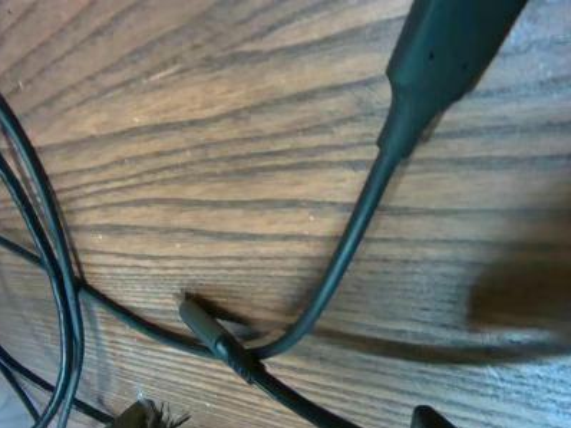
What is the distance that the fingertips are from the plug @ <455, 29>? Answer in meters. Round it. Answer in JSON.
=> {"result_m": 0.08}
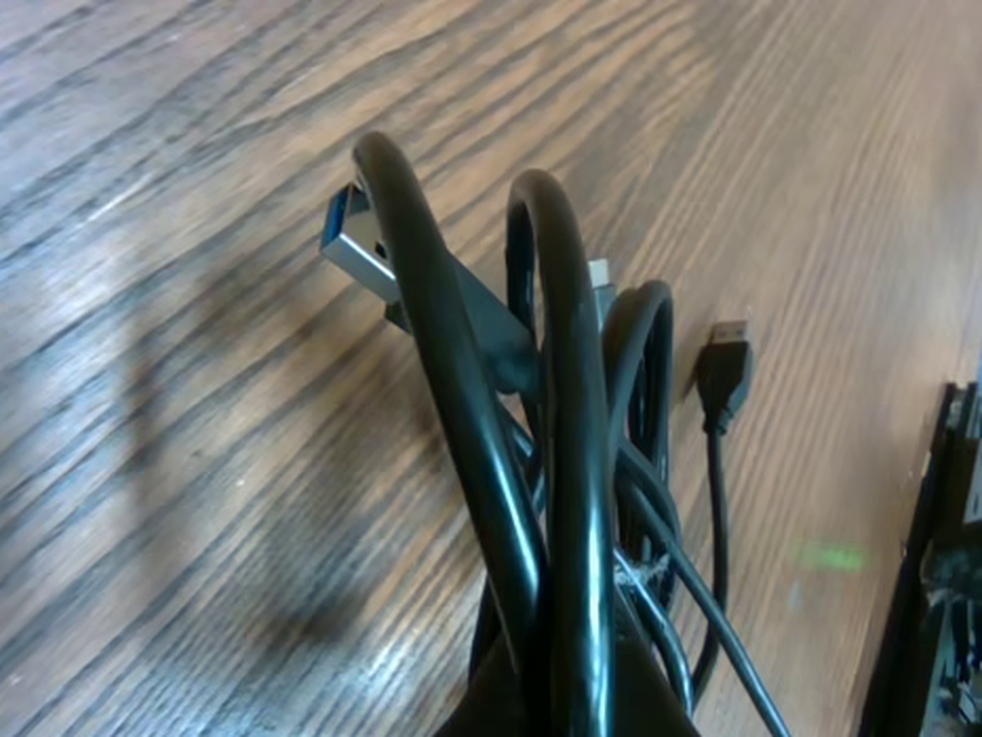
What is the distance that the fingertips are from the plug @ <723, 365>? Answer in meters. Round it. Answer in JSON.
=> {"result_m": 0.16}
